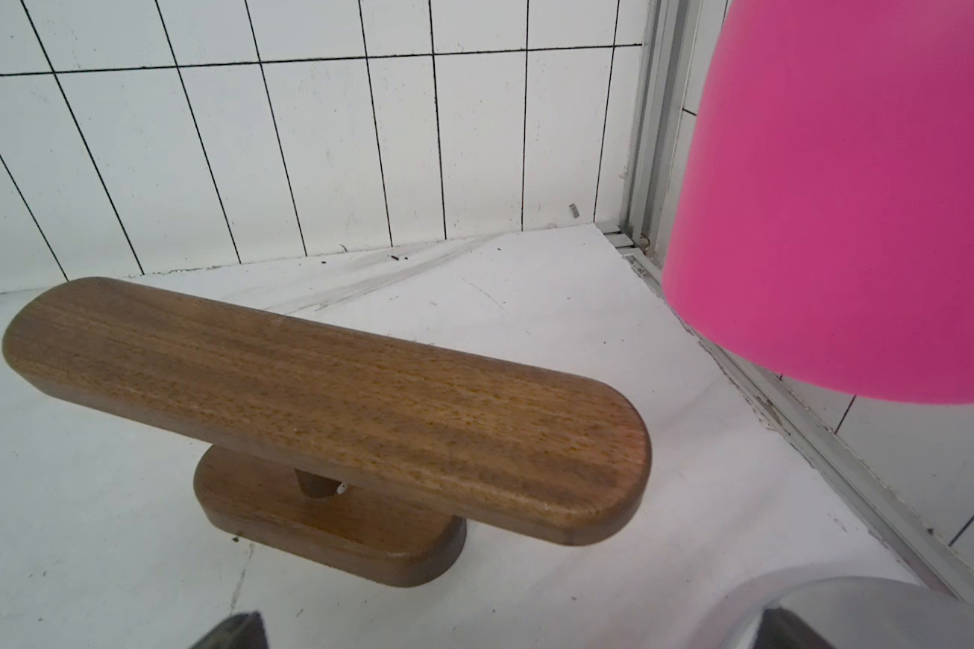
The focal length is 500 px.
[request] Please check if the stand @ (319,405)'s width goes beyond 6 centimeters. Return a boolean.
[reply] true
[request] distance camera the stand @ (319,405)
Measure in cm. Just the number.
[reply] 17.0
